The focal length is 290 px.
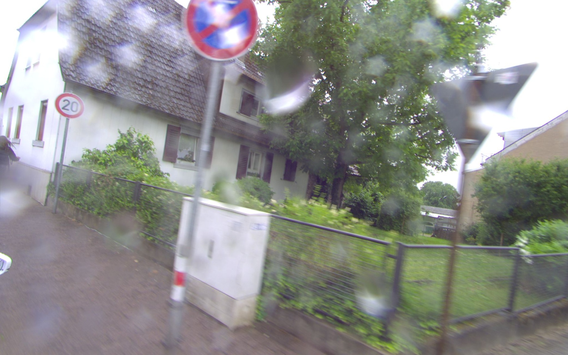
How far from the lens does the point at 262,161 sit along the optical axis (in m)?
14.3

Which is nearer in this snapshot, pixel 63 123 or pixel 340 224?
pixel 63 123

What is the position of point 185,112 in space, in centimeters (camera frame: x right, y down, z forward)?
(-372, -261, 1090)

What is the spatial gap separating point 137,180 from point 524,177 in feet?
52.5

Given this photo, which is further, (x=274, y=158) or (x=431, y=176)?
(x=431, y=176)

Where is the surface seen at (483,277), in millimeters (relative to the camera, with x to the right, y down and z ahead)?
(4717, 2107, 6957)

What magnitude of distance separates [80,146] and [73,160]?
1.39ft

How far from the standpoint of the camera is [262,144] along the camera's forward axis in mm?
13520

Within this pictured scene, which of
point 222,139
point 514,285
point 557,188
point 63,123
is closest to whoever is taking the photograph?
point 514,285

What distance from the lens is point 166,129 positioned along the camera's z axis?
1034 centimetres

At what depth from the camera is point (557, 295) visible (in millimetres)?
5219

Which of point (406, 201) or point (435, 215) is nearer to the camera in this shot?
point (406, 201)

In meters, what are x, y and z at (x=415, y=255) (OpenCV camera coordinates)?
(3.94, 2.03, 8.85)

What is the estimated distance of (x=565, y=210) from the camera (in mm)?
12761

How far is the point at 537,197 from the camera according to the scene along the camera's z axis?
13.8m

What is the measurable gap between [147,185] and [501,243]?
54.5 feet

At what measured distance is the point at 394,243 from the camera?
11037mm

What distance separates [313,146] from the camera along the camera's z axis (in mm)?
12842

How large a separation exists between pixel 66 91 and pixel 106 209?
387 centimetres

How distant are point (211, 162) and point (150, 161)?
3.32 m

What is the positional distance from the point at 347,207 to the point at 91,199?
588 inches

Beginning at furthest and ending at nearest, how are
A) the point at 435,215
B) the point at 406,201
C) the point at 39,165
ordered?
the point at 435,215 → the point at 406,201 → the point at 39,165

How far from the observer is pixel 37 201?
28.0 ft
